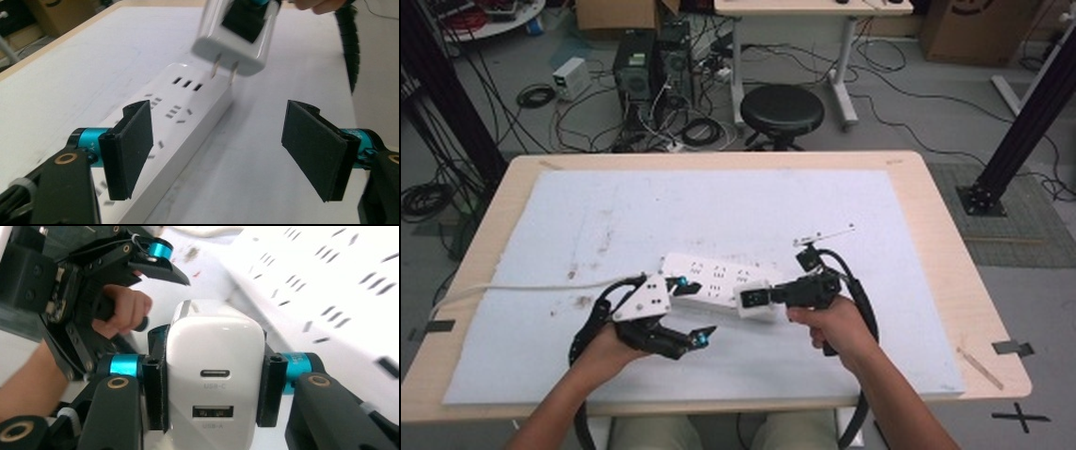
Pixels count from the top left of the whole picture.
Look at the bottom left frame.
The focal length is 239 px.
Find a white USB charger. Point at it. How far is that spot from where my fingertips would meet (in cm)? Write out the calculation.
Where the fingertips would meet: at (204, 370), depth: about 11.2 cm
White USB charger: at (211, 384), depth: about 8.7 cm
Ahead = object depth - fingertip depth = 8.7 - 11.2 = -2.5 cm
Right of the fingertips: about 0.1 cm
Down from the fingertips: about 0.4 cm
Total distance = sqrt(ahead^2 + right^2 + down^2) = sqrt((-2.5)^2 + 0.1^2 + 0.4^2) = 2.5 cm
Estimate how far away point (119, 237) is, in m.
0.18
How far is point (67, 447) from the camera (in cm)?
6.1
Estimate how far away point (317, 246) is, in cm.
16.4
